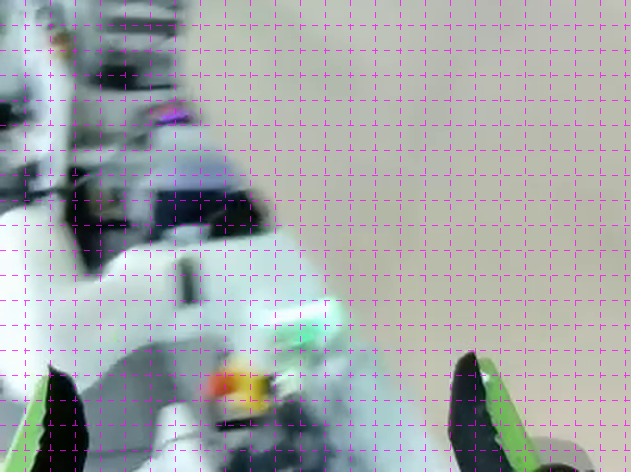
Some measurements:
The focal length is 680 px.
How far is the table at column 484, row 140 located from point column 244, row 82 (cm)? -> 33.9 cm
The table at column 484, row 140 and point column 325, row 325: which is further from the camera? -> point column 325, row 325
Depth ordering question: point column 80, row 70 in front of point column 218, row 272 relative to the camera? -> no
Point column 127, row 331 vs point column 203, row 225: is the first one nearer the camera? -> yes
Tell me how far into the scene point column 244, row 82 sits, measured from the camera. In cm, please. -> 67.1 cm
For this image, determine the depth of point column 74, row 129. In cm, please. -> 217.5 cm
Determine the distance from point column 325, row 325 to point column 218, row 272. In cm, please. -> 14.3 cm
